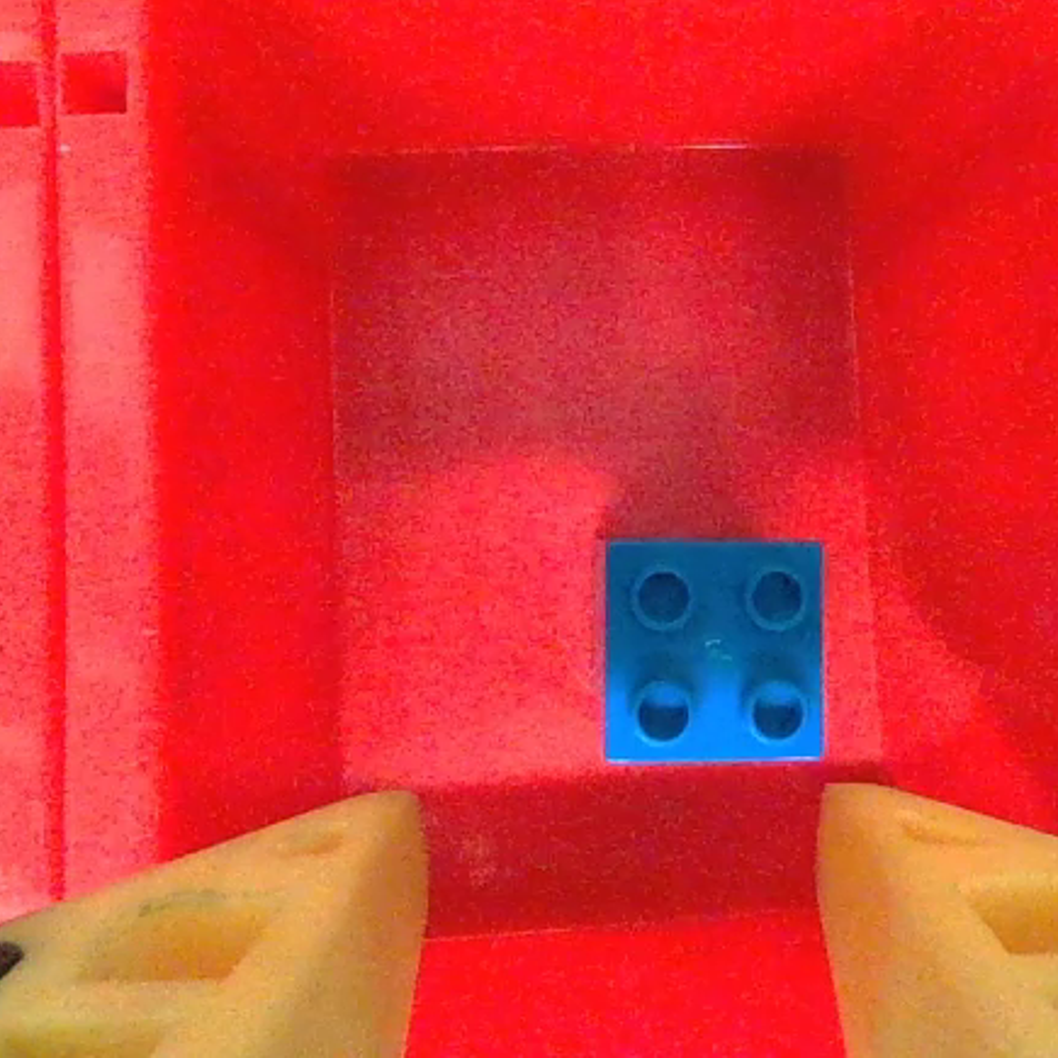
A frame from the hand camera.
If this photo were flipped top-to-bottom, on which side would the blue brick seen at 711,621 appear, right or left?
right
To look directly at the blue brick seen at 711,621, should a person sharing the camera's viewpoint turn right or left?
right
